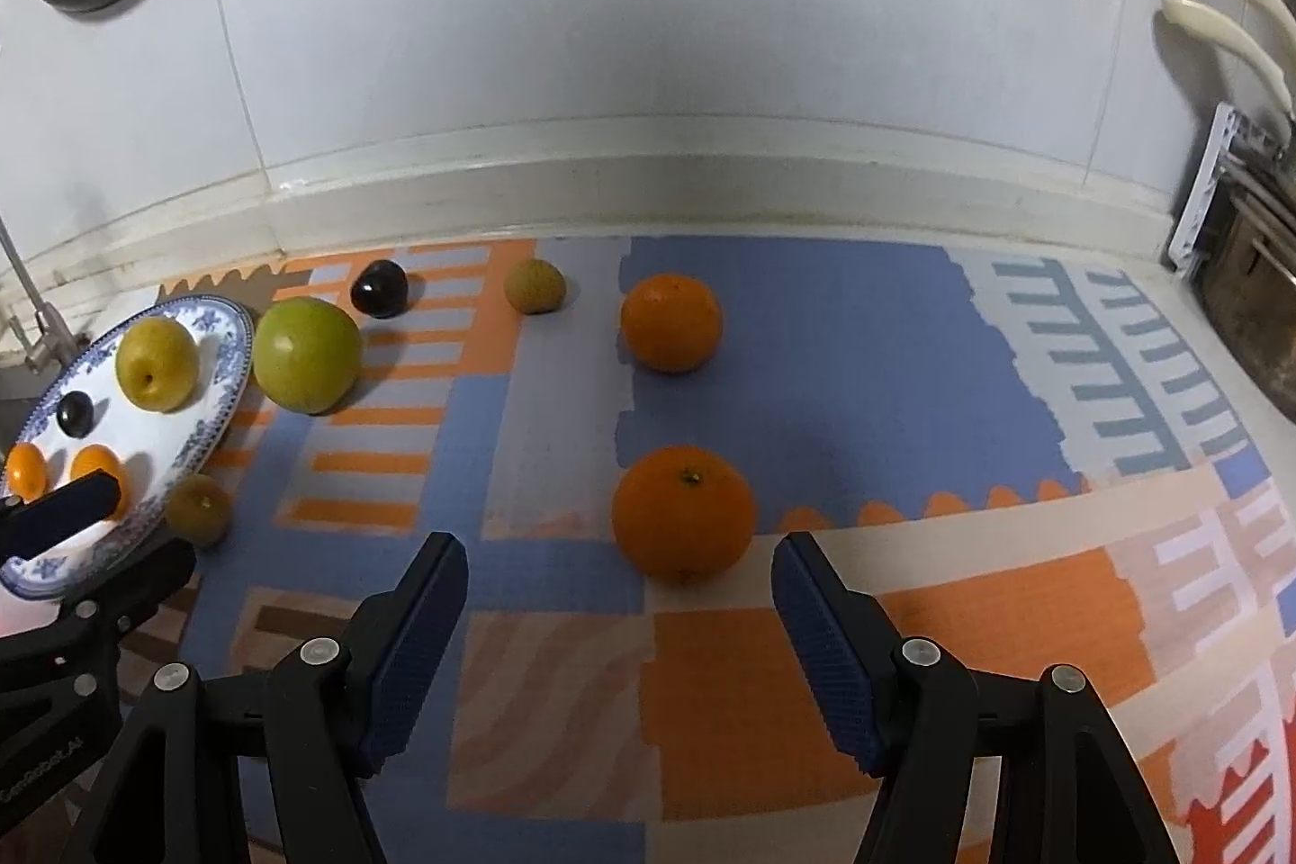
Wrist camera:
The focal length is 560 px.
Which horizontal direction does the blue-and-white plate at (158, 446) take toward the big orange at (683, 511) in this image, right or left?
right
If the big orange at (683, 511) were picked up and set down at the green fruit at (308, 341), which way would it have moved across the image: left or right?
left
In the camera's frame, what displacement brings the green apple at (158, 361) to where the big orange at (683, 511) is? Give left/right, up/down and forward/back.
right: 23.4 centimetres / down: 4.5 centimetres / back: 5.2 centimetres
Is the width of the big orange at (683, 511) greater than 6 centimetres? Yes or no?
no
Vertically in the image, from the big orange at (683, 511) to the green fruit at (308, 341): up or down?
up
